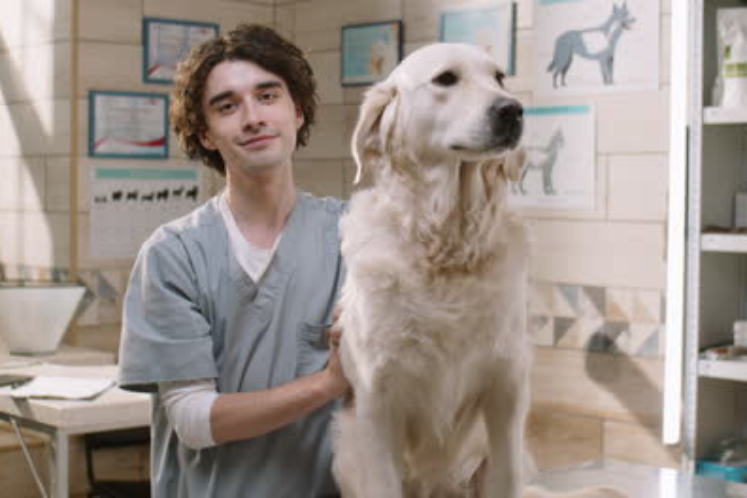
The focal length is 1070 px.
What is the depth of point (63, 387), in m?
3.17
